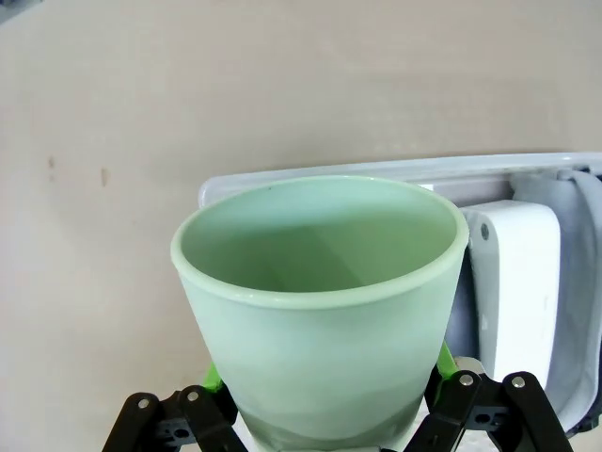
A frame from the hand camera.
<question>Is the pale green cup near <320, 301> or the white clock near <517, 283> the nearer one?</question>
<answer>the pale green cup</answer>
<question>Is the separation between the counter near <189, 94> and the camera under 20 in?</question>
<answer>yes</answer>
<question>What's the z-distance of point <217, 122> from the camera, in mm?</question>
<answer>about 223 mm</answer>
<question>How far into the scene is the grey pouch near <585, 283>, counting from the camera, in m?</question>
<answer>about 0.151 m</answer>
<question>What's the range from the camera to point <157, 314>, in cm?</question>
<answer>about 24.0 cm</answer>
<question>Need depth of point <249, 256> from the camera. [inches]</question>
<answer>about 5.0 in</answer>
